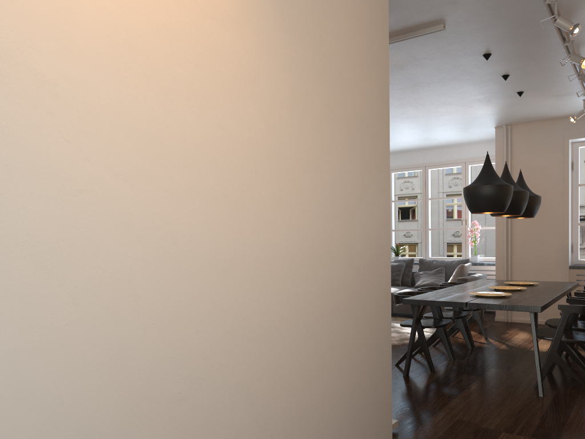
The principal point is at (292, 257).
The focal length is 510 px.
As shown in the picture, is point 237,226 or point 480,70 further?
point 480,70

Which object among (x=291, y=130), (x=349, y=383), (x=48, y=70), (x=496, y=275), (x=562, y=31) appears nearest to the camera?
(x=48, y=70)

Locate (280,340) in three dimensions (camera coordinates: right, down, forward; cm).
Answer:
(-5, 32, 194)

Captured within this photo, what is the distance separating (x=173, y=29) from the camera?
1502mm

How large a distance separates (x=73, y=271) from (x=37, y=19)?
0.59 m

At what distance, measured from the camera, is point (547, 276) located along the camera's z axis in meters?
6.92

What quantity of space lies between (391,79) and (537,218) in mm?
3303

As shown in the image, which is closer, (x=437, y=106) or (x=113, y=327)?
(x=113, y=327)

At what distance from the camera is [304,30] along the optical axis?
2067 millimetres

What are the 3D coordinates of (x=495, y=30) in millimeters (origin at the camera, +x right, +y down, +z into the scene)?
(1564, -1751, 3890)

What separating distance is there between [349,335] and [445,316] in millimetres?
3047

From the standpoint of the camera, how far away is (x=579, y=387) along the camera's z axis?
3998 mm

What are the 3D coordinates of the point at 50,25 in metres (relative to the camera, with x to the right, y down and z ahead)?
(-0.57, -0.55, 1.19)

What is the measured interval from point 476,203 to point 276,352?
3031 mm

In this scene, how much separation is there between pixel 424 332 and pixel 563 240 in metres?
2.32

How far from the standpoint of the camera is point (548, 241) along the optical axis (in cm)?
690

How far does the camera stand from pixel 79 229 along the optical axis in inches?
49.4

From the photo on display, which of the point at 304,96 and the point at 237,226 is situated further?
the point at 304,96

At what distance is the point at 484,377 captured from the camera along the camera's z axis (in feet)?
14.2

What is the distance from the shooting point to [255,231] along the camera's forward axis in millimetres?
1816

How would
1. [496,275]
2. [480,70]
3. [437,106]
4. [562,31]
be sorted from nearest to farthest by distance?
[562,31] → [480,70] → [437,106] → [496,275]

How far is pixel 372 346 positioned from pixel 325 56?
1417 mm

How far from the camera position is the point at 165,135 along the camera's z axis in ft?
4.84
